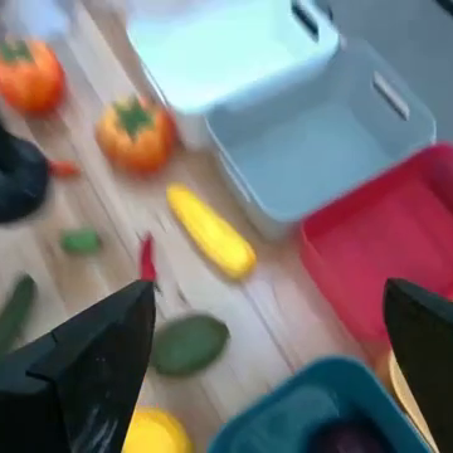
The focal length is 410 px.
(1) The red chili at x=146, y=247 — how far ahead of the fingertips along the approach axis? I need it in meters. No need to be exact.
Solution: Around 0.28 m to go.
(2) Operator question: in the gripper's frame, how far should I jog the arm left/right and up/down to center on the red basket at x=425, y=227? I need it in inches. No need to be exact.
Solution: It's 8 in to the right and 4 in down in the gripper's frame.
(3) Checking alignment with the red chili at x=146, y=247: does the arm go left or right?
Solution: Going by the photo, left.
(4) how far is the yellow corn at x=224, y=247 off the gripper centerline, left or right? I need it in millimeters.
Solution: It's 18 mm to the left.
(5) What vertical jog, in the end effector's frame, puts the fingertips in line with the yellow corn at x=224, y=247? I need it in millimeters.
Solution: You'd move 95 mm down.
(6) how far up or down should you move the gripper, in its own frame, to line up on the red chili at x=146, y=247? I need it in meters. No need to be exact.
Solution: For the arm to point straight at the red chili at x=146, y=247, its up/down shift in the gripper frame is 0.11 m down.
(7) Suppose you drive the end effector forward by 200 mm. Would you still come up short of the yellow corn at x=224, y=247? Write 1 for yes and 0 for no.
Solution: 1
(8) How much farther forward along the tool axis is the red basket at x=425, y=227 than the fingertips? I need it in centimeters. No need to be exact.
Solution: 31 cm.
